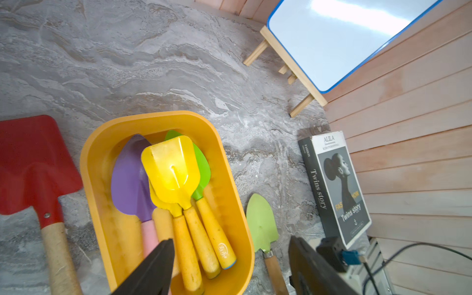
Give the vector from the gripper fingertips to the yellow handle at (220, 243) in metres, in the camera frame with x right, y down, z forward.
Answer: [-0.017, 0.077, 0.149]
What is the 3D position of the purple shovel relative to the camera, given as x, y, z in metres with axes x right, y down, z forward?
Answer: [-0.134, 0.040, 0.219]
